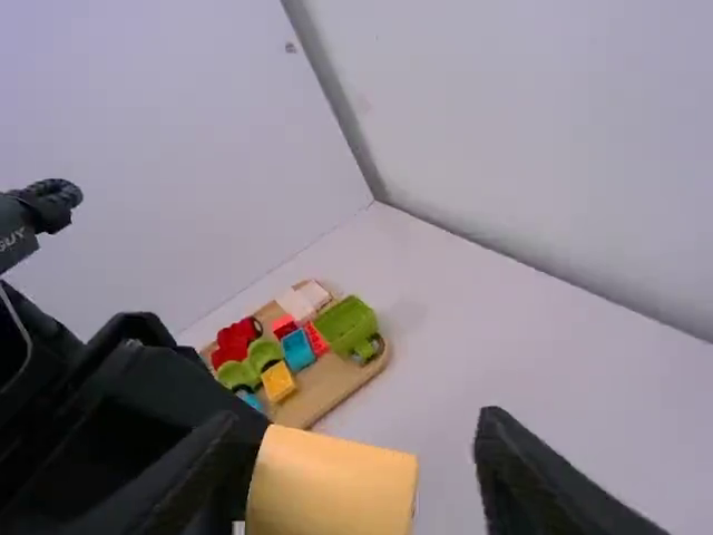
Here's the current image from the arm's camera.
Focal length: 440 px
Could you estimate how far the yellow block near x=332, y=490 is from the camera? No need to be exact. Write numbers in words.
Eight centimetres.
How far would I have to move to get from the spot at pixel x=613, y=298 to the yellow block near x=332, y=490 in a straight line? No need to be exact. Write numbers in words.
Forty-seven centimetres.
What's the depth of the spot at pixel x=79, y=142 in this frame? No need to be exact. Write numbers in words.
Sixty centimetres.
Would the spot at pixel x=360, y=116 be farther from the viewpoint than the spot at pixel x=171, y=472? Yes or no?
Yes.
